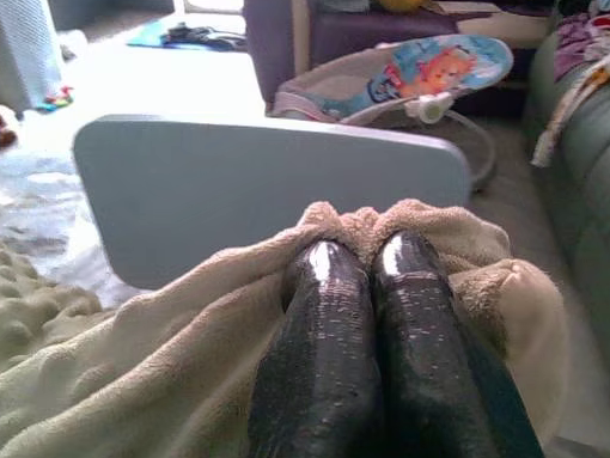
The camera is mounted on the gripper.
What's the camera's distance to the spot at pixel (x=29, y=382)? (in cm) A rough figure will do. About 13 cm
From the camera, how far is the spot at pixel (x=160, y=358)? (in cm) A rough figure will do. About 10 cm
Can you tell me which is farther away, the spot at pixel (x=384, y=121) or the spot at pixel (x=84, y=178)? The spot at pixel (x=384, y=121)
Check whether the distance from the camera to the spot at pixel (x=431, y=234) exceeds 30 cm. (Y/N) N
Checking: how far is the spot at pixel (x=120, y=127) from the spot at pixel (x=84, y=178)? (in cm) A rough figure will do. About 7 cm
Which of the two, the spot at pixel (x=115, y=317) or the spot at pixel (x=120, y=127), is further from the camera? The spot at pixel (x=120, y=127)
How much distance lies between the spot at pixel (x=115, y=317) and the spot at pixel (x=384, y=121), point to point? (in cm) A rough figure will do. About 122 cm
